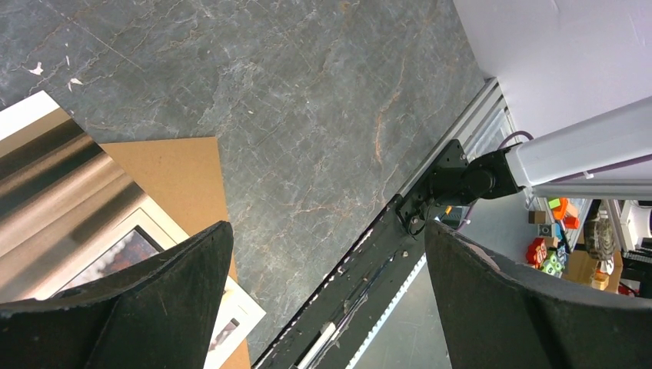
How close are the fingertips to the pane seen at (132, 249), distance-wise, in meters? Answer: Approximately 0.242 meters.
